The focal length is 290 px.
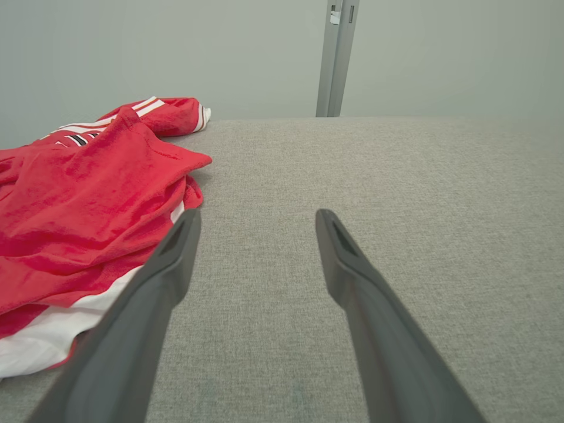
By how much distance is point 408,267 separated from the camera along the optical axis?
0.22 meters

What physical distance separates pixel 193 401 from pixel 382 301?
135 millimetres

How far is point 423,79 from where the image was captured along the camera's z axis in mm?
765

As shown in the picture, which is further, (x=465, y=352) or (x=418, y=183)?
(x=418, y=183)

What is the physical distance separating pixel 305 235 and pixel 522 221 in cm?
19.1

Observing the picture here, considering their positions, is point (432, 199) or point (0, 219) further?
point (432, 199)

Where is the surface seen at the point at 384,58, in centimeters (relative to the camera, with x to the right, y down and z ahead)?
(25.0, -37.6, 72.0)

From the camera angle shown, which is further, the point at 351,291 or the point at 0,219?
the point at 0,219

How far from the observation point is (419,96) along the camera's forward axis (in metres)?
0.79

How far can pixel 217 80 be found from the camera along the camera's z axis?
689 millimetres

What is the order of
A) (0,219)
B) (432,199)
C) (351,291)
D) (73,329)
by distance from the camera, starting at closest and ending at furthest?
(351,291)
(73,329)
(0,219)
(432,199)

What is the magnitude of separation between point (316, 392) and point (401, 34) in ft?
2.57

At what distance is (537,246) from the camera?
0.24 metres

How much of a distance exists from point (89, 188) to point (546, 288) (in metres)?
0.34

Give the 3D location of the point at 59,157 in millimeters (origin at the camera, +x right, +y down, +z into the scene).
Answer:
(-181, -44, 212)

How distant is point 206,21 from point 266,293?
650 mm

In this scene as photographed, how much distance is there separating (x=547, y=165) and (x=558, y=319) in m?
0.22

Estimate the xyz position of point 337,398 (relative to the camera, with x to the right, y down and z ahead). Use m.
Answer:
(0.030, 0.101, 0.161)

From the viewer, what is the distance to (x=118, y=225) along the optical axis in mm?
197

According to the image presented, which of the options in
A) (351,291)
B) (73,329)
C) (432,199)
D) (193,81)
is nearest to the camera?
(351,291)

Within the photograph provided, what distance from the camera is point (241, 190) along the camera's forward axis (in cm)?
28.1

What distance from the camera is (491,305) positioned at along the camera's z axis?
0.20 m

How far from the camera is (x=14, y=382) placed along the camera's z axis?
0.14 m
